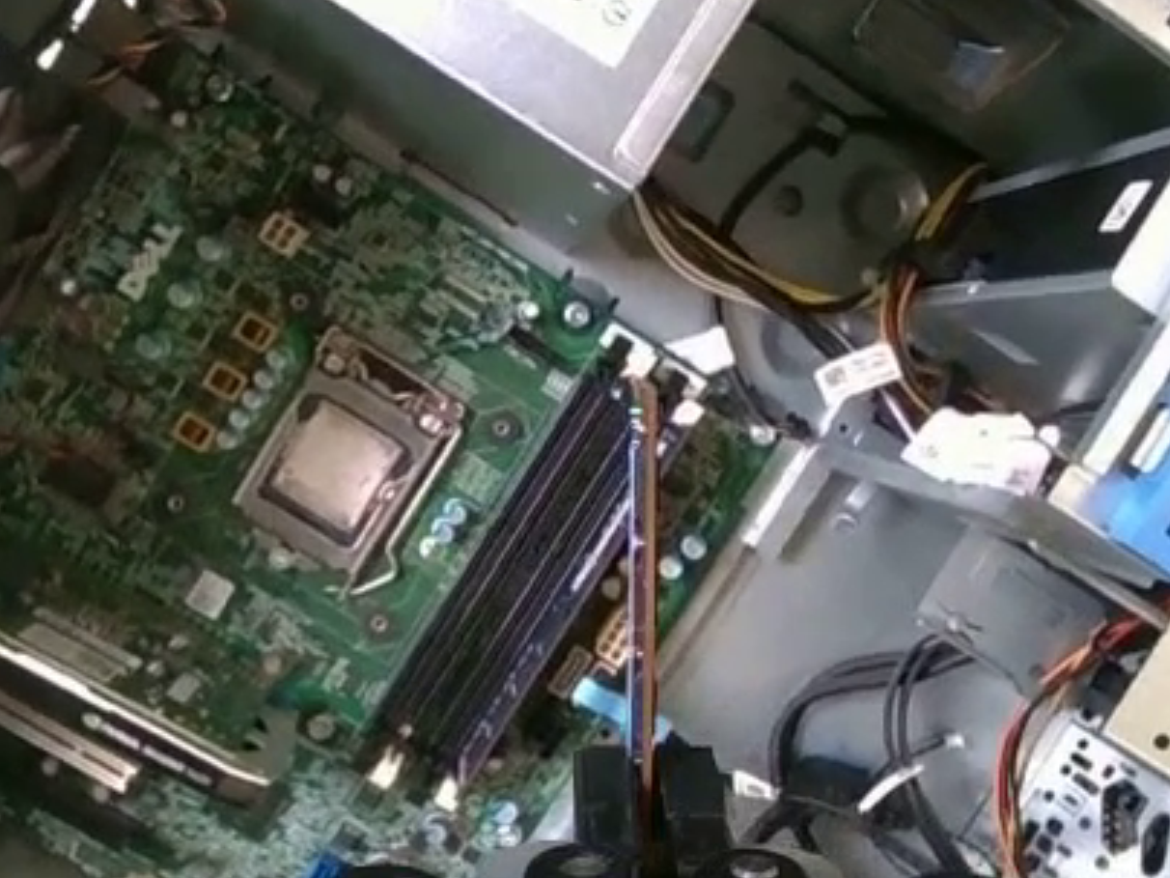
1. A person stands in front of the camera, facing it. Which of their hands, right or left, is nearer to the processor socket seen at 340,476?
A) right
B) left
A
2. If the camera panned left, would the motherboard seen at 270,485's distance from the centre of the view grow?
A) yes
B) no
B
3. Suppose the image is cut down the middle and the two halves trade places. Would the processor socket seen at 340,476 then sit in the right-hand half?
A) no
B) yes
B
